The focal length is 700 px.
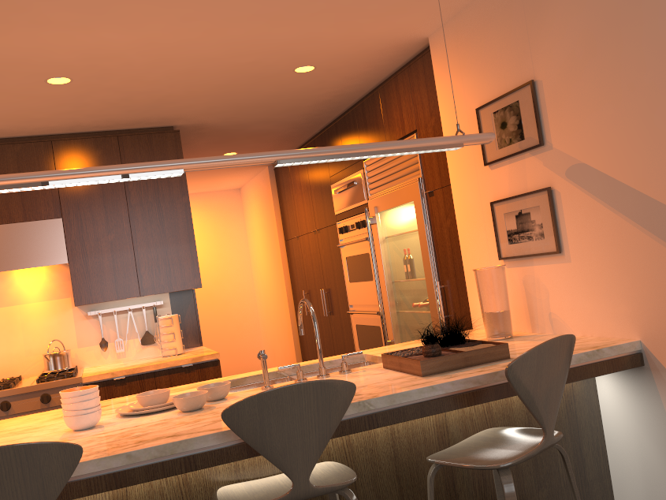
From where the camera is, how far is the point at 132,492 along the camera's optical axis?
7.78 feet

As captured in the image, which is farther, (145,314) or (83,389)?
(145,314)

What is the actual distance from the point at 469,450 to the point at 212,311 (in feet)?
22.5

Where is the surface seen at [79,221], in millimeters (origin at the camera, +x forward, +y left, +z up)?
(4920, 1775, 202)

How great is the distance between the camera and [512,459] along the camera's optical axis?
88.7 inches

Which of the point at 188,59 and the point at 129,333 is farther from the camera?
the point at 129,333

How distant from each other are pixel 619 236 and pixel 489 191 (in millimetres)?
938

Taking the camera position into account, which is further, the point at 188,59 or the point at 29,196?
the point at 29,196

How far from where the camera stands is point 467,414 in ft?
9.16

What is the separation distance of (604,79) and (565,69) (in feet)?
0.78

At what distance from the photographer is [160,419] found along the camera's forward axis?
8.34 ft

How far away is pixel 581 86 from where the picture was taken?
2.84m

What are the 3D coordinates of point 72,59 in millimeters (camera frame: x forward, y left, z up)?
(3507, 1299, 951)

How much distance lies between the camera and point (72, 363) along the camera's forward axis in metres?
5.12

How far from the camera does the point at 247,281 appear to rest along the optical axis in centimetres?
914

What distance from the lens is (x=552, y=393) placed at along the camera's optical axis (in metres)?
2.22

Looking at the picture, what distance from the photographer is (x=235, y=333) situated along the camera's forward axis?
9.04 metres

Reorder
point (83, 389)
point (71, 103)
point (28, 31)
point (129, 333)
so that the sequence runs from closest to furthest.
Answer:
point (83, 389) → point (28, 31) → point (71, 103) → point (129, 333)

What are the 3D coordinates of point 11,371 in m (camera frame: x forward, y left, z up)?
(4.99, 2.29, -0.86)

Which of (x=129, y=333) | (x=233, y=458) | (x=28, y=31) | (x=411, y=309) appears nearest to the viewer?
(x=233, y=458)

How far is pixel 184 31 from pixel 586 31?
1817 millimetres

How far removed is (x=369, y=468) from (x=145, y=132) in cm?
334

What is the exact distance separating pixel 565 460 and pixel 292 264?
5250 millimetres
